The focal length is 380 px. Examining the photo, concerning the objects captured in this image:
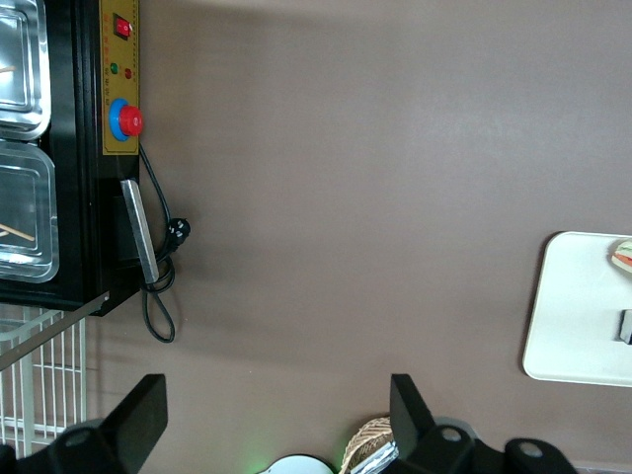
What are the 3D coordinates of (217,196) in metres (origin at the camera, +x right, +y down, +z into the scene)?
(-0.157, -0.072, 0.593)

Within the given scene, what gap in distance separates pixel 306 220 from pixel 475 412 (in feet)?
1.44

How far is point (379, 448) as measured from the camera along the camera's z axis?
24.95 inches

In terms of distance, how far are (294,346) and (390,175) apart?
319 millimetres

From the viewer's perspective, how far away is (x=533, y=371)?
62.2 centimetres

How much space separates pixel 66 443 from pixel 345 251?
521mm

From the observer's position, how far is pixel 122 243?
52.5cm

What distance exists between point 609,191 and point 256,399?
65.1 centimetres

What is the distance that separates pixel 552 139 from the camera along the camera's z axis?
55.0cm

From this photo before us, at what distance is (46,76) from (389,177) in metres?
0.45

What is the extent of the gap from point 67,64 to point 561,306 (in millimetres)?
751

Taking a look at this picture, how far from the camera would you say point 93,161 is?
0.47 m

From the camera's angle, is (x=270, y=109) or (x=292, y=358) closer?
(x=270, y=109)

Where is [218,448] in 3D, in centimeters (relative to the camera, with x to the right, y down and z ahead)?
(-18.2, 37.6, 69.3)

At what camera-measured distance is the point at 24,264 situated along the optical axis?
0.49 m

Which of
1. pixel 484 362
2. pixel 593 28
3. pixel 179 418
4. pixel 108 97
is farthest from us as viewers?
pixel 179 418

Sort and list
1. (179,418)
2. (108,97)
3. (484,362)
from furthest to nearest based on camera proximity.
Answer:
(179,418) → (484,362) → (108,97)

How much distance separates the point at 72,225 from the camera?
468mm

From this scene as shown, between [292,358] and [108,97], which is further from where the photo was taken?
[292,358]

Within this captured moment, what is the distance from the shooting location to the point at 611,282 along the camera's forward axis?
58.9cm

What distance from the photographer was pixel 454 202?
57.5 cm

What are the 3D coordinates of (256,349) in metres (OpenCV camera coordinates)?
(-0.106, 0.181, 0.649)

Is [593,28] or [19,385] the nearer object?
[593,28]
